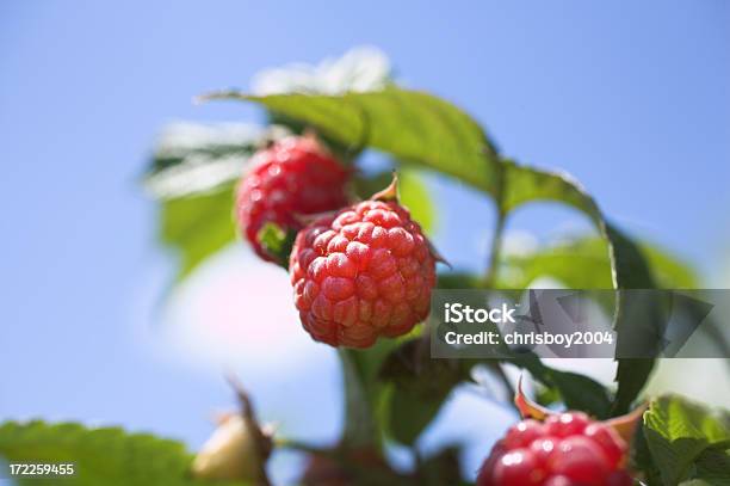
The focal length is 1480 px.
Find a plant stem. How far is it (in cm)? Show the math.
Location: (495, 248)
Opposite edges: (489, 288), (497, 203)
Apparent size = √((497 - 489)² + (288 - 203)²) = 85 px
True size ≈ 1.2 cm
Distance = focal length × true size / apparent size = 1480 × 1.2 / 85 = 20.9 cm
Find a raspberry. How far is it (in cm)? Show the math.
Location: (362, 275)
Opposite edges: (304, 327), (416, 223)
Apparent size = √((416 - 304)² + (327 - 223)²) = 153 px
True size ≈ 1.7 cm
Distance = focal length × true size / apparent size = 1480 × 1.7 / 153 = 16.4 cm
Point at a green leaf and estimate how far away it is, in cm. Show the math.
Location: (396, 128)
Opposite edges: (203, 97), (496, 157)
Apparent size = √((496 - 203)² + (157 - 97)²) = 299 px
True size ≈ 4.3 cm
Distance = focal length × true size / apparent size = 1480 × 4.3 / 299 = 21.3 cm
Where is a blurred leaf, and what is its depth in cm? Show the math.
Location: (203, 157)
Opposite edges: (144, 179), (282, 127)
Apparent size = √((282 - 144)² + (179 - 127)²) = 147 px
True size ≈ 2.3 cm
Distance = focal length × true size / apparent size = 1480 × 2.3 / 147 = 23.2 cm
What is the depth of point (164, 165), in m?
0.233
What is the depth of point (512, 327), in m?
0.173
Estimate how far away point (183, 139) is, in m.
0.237
